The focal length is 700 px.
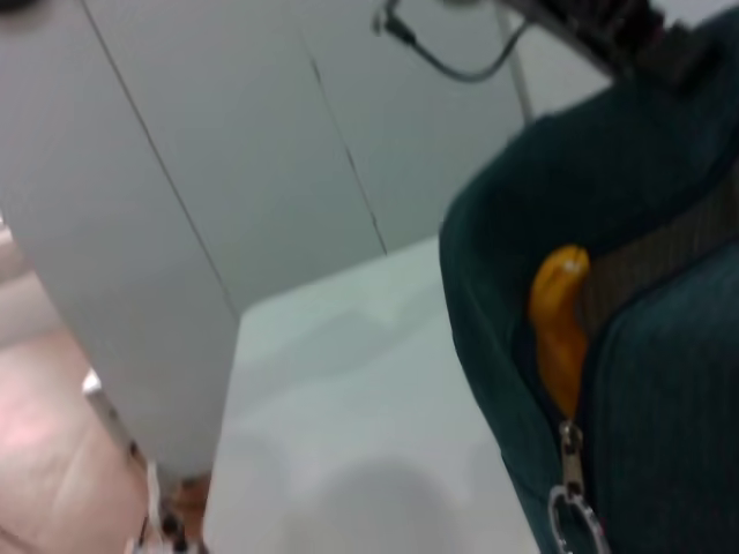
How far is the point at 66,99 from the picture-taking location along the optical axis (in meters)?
1.318

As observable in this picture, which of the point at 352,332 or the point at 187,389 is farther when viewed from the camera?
the point at 187,389

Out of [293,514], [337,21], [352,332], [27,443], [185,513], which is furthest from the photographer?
[27,443]

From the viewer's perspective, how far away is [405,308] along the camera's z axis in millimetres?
628

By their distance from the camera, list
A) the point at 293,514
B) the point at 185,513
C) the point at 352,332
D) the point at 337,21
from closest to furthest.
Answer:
1. the point at 293,514
2. the point at 352,332
3. the point at 337,21
4. the point at 185,513

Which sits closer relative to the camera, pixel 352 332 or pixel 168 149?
pixel 352 332

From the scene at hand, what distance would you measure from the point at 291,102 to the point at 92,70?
365 millimetres

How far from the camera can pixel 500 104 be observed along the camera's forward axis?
133.4 cm

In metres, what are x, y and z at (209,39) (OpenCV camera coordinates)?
(-0.305, -0.436, 1.282)

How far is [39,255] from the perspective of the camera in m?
1.439

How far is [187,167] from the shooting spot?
1374 mm

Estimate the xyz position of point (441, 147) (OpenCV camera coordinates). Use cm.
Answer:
(12.6, -25.9, 136.7)

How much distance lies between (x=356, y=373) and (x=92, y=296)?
1.092 metres

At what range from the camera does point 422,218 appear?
1427 mm

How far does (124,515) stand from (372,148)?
3.977ft

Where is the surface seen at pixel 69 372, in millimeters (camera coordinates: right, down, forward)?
(-1269, 384, 2912)

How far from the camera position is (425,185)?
1.399 m

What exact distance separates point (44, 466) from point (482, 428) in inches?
86.45

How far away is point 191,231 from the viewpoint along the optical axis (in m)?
1.426

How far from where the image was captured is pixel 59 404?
2.647 metres

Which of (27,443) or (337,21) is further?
(27,443)

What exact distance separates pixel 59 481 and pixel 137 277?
102.7cm

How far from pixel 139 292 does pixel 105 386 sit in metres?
0.253
